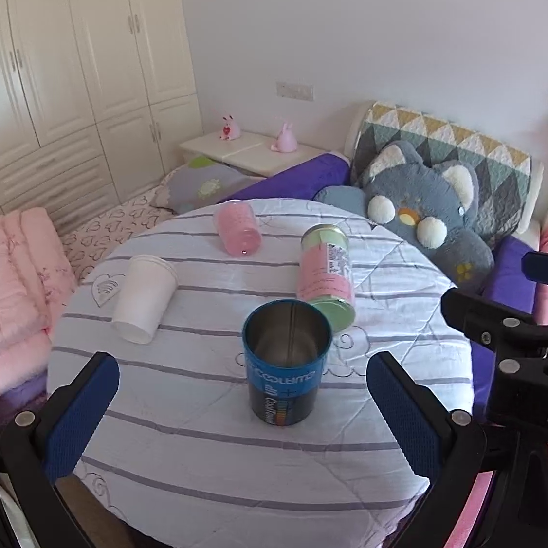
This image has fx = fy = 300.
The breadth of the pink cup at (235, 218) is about 0.06m.
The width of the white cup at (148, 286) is 0.06m.
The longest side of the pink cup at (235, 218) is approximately 0.09m.
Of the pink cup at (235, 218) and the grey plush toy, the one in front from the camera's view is the pink cup.
